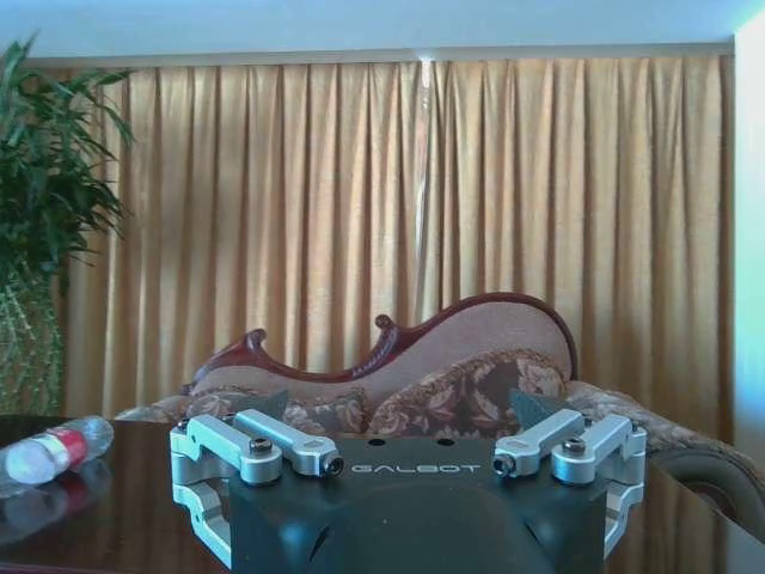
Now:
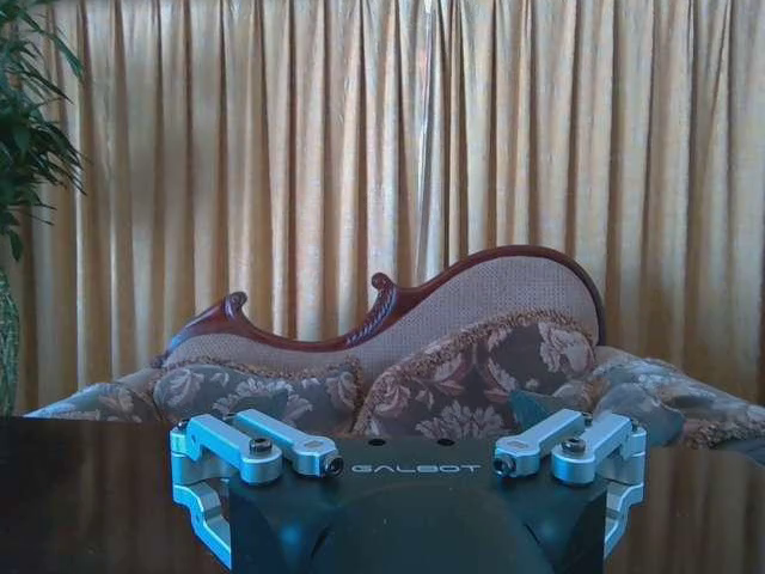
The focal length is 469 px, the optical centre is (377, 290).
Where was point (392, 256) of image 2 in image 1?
[393, 299]
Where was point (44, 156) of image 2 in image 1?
[93, 207]
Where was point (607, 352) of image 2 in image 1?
[577, 385]
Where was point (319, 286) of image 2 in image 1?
[327, 324]
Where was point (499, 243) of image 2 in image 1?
[487, 289]
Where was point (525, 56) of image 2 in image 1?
[509, 128]
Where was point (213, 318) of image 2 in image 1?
[236, 352]
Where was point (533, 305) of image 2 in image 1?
[514, 344]
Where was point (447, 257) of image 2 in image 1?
[441, 301]
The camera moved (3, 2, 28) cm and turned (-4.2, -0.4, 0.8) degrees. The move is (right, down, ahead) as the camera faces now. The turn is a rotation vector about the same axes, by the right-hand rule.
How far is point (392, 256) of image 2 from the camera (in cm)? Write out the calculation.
Same point in image 1: (393, 299)
Lens distortion: small
Without the rotation = (393, 299) rotated by (4.2, 0.4, -0.8) degrees = (396, 264)
Shift in y = 264 - 256 = 8 px, too small to triangulate
Depth ≈ 224.8 cm
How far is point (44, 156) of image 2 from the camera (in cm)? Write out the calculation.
Same point in image 1: (93, 207)
Lens distortion: small
Without the rotation = (93, 207) rotated by (4.2, 0.4, -0.8) degrees = (92, 175)
Shift in x = 92 - 44 = 48 px
Pixels from centre = 92 - 377 = -285 px
Depth = (focal length * move right - pixels from centre * move ahead) / shift = (469 * 3 - (-285) * 28) / 48 = (1407 - (-7980)) / 48 = 9387 / 48 = 195.6 cm
